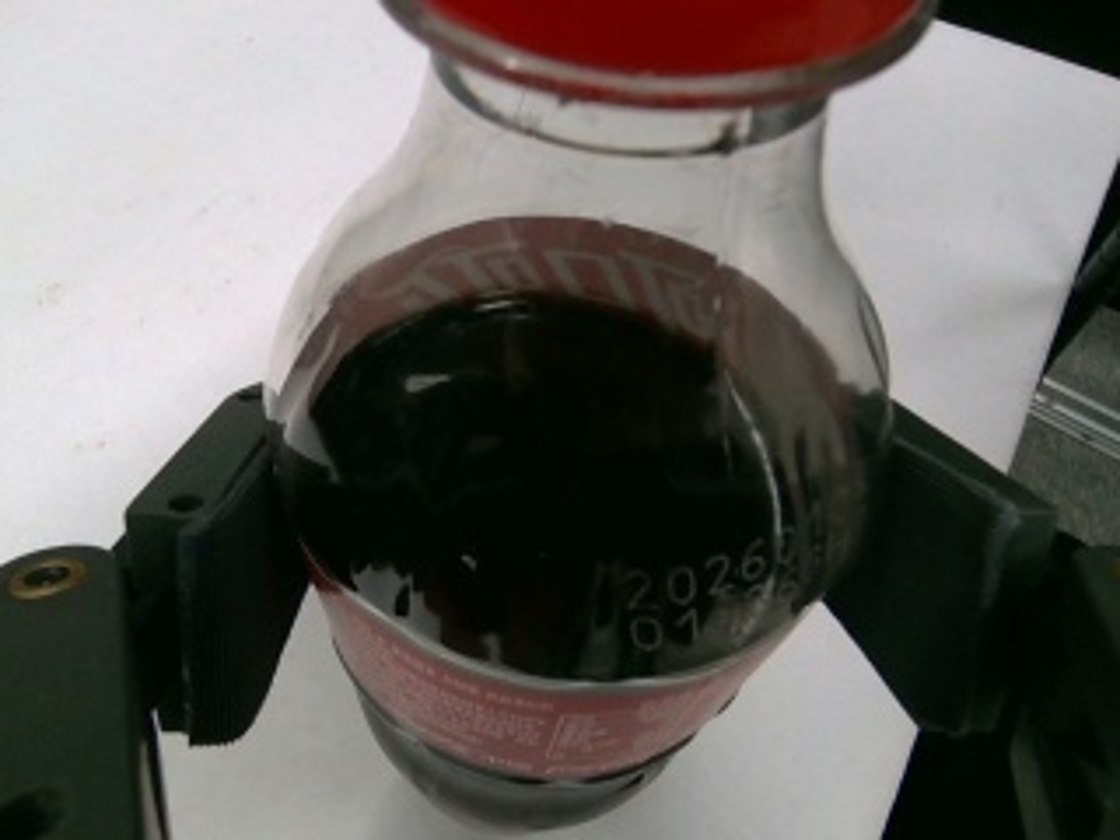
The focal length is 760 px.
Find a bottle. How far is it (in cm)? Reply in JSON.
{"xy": [575, 383], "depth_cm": 6.5}
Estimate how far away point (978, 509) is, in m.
0.076
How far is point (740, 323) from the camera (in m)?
0.065
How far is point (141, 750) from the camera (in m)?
0.055
